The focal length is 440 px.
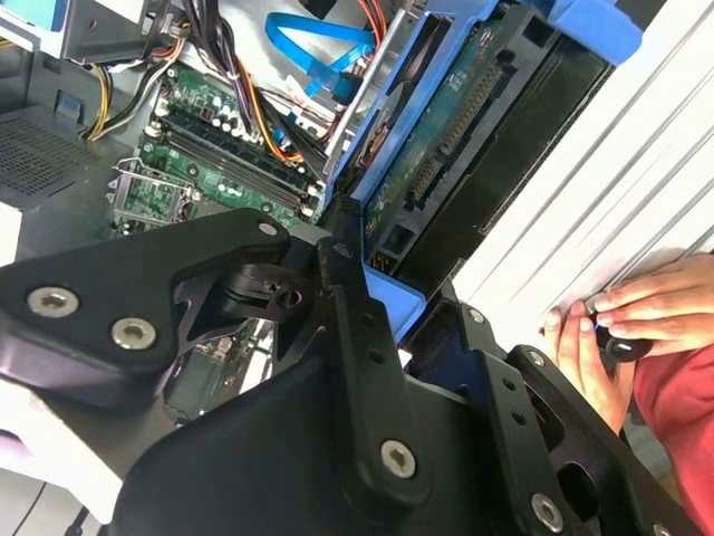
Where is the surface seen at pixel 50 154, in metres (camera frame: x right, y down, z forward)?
(-0.241, -0.087, 0.346)

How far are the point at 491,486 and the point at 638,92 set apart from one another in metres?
0.421

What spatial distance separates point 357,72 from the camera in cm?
32.3

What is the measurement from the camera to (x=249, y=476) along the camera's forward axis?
0.061 meters

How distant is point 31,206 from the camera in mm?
292

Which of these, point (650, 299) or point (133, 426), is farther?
point (650, 299)

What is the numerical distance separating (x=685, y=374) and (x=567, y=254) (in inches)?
15.41

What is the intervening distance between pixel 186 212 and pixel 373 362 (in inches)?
15.56

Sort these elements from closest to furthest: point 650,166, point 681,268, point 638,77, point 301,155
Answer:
1. point 301,155
2. point 638,77
3. point 650,166
4. point 681,268

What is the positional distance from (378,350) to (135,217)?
41.7 cm

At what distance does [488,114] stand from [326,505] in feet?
0.304

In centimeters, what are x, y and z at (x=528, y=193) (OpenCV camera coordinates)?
(16.8, -6.9, 42.8)

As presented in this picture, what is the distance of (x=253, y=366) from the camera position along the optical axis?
50.3 centimetres

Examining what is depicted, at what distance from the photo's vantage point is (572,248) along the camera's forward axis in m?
0.454

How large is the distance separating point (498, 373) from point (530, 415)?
0.44 inches

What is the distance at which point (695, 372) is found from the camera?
2.139 ft

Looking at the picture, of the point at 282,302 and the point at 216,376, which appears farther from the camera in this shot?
the point at 216,376

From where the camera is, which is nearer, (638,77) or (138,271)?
(138,271)

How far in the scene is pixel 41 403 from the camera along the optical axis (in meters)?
0.063

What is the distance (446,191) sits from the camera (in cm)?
12.1

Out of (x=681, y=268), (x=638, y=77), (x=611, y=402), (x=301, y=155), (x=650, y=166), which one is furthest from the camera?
(x=611, y=402)

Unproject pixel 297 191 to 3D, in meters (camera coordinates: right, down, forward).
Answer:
(-0.054, -0.067, 0.408)

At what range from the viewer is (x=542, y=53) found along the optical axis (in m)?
0.099
